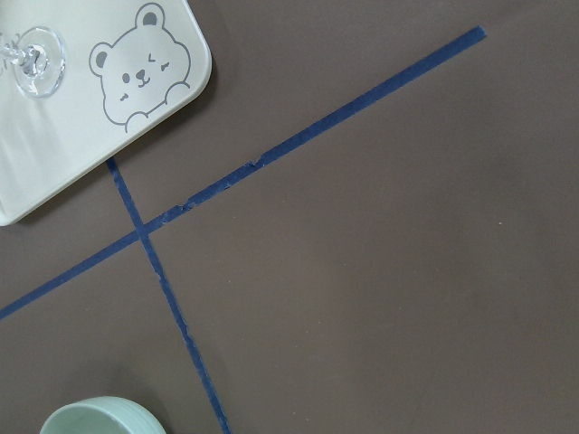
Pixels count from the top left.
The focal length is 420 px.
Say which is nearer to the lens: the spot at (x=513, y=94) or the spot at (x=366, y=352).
spot at (x=513, y=94)
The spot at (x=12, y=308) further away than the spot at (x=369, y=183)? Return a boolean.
true
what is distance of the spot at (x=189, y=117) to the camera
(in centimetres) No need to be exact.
37
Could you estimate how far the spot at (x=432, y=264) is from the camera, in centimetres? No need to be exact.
31
